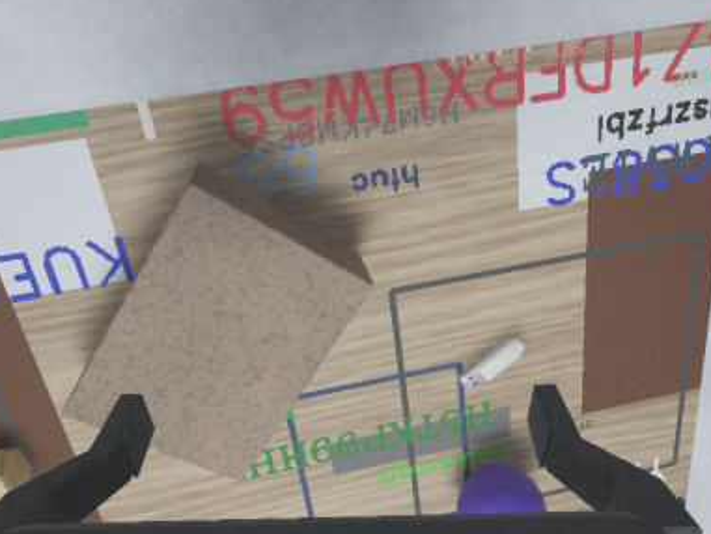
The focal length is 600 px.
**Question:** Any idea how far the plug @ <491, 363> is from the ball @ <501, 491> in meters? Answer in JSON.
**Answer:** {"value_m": 0.073}

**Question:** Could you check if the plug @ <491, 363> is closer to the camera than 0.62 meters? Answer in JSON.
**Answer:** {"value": true}

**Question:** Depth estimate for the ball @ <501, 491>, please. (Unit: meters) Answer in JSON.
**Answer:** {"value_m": 0.329}

